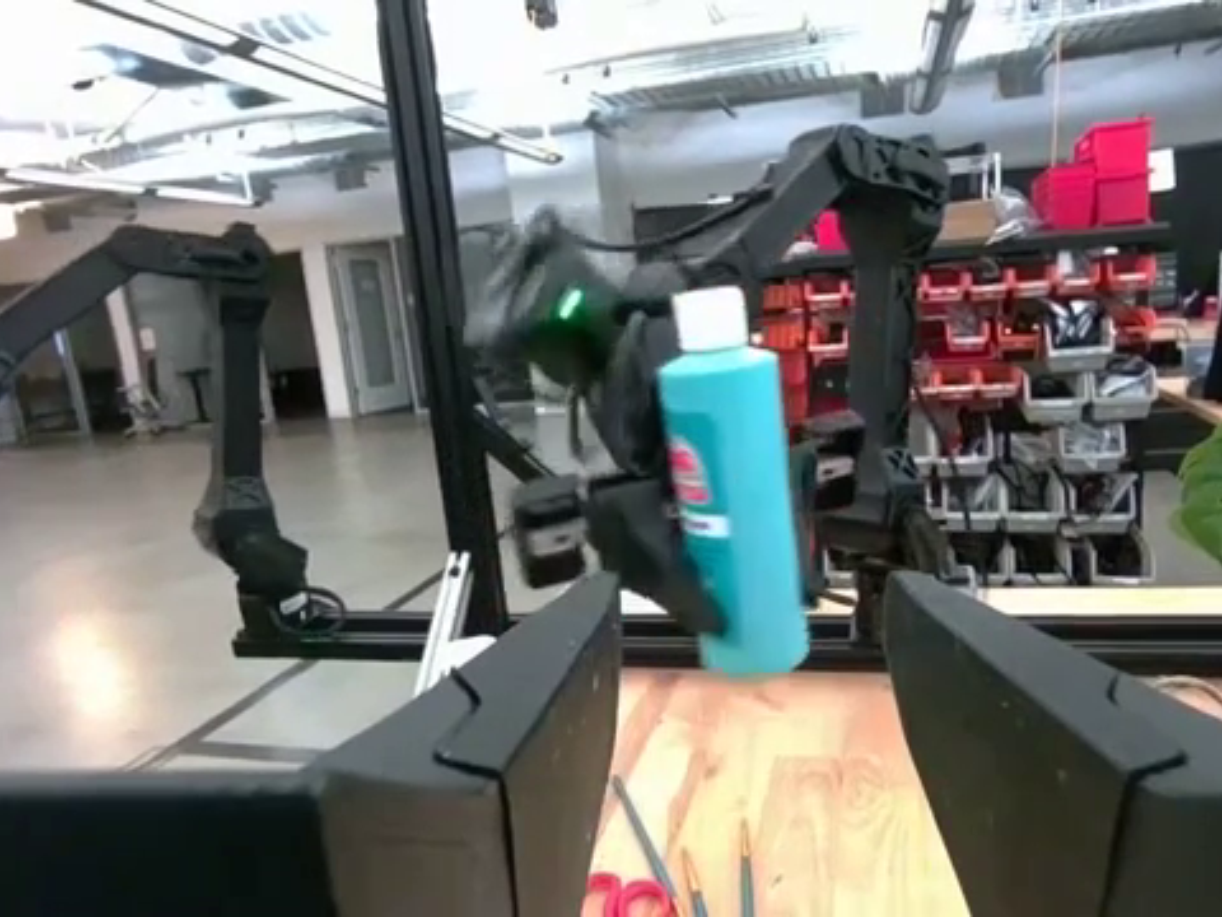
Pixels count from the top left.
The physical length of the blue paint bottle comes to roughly 17 cm.
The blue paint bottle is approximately 5 cm in width.
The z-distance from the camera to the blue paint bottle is 34 cm.
